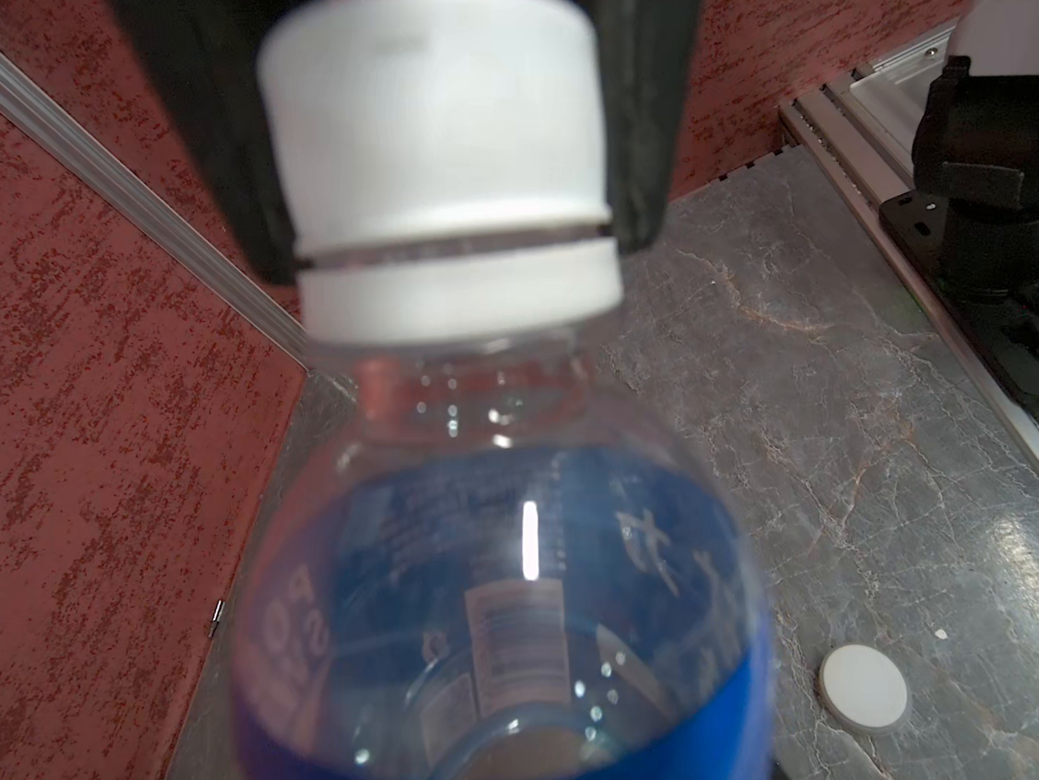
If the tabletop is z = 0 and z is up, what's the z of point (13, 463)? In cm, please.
about 22.0 cm

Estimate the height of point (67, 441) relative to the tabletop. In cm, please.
about 19.5 cm

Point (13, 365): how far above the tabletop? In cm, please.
about 26.3 cm

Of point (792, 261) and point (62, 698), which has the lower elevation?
point (792, 261)

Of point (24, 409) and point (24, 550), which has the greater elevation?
point (24, 409)

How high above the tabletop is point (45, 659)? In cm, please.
about 12.2 cm

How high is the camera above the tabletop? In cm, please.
about 34.2 cm

